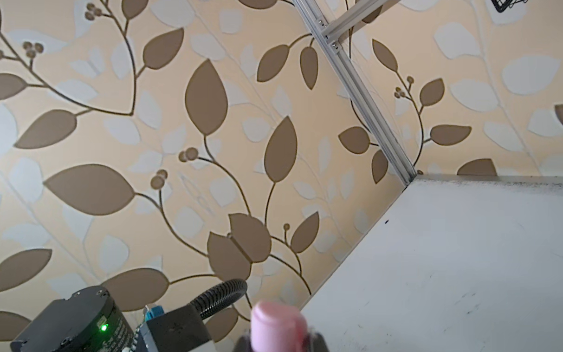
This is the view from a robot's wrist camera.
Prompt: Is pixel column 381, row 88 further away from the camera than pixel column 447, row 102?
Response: yes

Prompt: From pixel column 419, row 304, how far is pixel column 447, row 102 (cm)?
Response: around 38.6 centimetres

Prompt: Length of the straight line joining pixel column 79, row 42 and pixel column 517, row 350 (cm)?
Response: around 84.5 centimetres

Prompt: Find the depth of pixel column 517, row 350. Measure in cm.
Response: around 38.6 centimetres

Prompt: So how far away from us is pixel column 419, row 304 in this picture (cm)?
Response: around 52.4 centimetres

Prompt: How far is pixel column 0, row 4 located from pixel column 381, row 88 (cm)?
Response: around 79.1 centimetres

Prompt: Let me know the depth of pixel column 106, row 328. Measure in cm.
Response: around 21.4 centimetres

